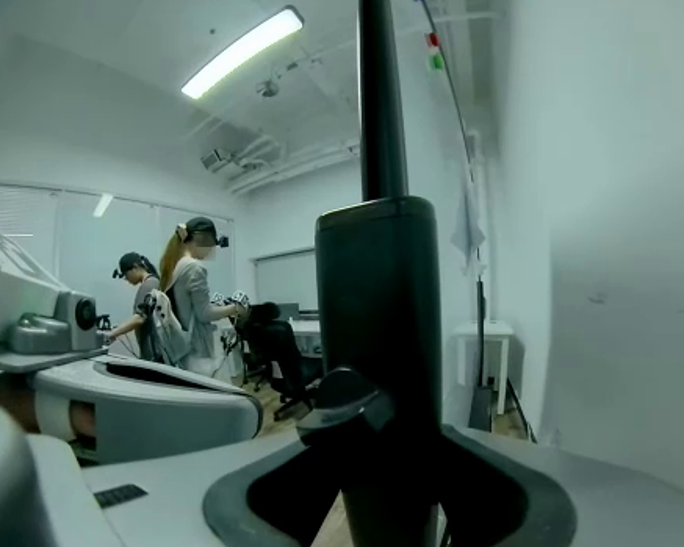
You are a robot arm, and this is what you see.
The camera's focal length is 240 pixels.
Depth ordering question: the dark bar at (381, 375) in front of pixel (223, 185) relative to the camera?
Yes
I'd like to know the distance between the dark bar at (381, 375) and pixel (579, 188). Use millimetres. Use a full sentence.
The actual distance between the dark bar at (381, 375) and pixel (579, 188) is close to 1173 mm.
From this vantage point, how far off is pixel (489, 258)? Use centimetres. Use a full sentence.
Pixel (489, 258) lies at roughly 226.4 cm from the camera.
